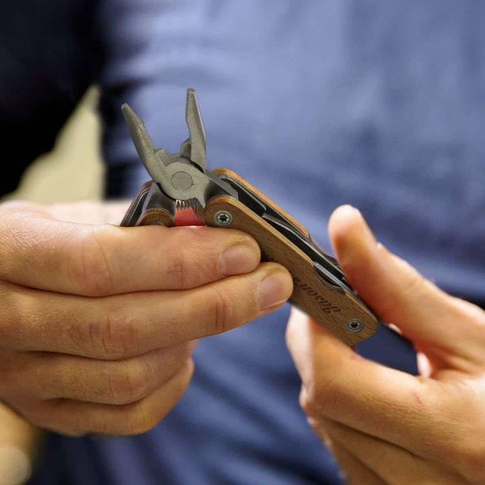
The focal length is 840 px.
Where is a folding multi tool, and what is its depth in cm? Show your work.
Pixel: (247, 217)
Edge pixels: (123, 112), (375, 330)
Apparent size = √((375 - 123)² + (330 - 112)²) = 333 px
Physical size ≈ 10.2 cm
Depth = focal length · physical size / apparent size = 840 · 10.2 / 333 = 25.7 cm
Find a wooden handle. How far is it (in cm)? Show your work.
Pixel: (301, 273)
Edge pixels: (216, 196), (366, 337)
Apparent size = √((366 - 216)² + (337 - 196)²) = 206 px
Physical size ≈ 6.7 cm
Depth = focal length · physical size / apparent size = 840 · 6.7 / 206 = 27.3 cm
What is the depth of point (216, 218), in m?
0.254
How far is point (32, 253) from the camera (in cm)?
25.0
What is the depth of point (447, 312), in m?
0.295
